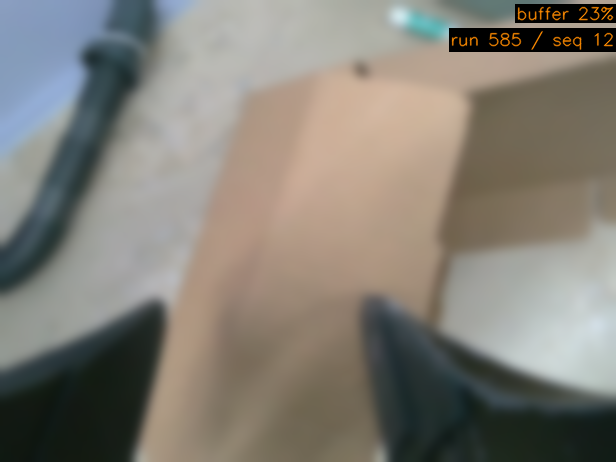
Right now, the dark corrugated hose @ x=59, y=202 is 410 millimetres from the gripper tips.
